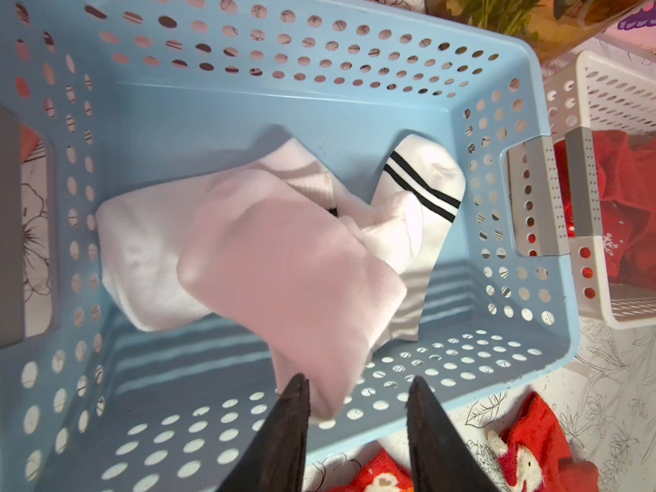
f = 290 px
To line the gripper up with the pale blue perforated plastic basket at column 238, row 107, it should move 9 centimeters to the left and 7 centimeters up.
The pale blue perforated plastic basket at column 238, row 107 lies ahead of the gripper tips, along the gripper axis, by 16 centimeters.
